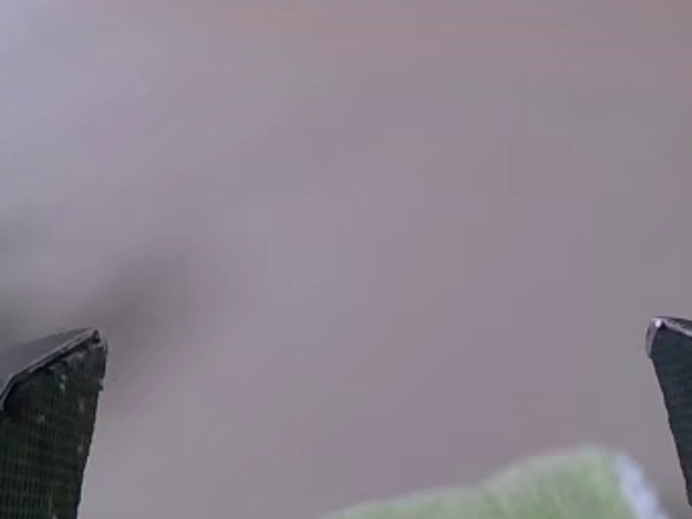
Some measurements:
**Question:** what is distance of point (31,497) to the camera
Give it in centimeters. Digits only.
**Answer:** 7.4

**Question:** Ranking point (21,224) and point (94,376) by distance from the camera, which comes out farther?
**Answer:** point (21,224)

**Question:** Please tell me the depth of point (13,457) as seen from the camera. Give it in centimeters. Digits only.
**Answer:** 7.0

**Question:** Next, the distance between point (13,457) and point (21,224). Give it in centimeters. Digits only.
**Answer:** 32.9

